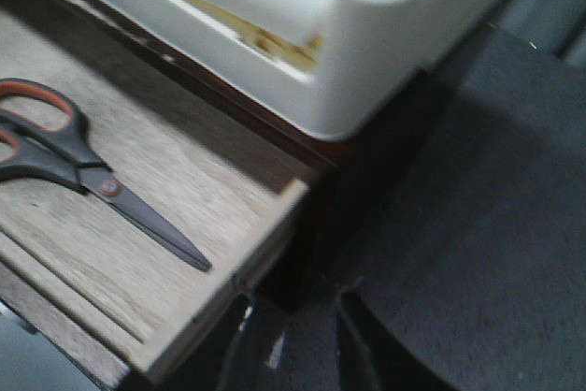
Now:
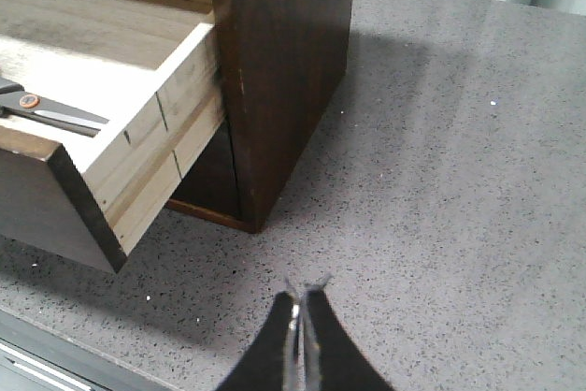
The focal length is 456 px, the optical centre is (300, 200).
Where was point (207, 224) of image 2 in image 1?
hidden
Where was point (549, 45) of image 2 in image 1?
out of view
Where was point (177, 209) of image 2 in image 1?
hidden
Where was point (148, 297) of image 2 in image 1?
hidden
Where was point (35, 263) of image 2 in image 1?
hidden
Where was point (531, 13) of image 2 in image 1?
out of view
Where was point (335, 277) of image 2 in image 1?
hidden
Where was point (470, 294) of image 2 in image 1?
out of view
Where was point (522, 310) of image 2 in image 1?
out of view
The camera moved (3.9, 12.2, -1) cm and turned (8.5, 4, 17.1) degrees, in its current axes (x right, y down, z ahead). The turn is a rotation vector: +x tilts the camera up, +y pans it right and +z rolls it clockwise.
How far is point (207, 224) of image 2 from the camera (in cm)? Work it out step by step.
In image 1: hidden, so can't triangulate
Depth by eye ~ 37.7 cm
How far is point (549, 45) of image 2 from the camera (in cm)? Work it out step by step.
In image 1: out of view, so can't triangulate
Depth by eye ~ 56.2 cm
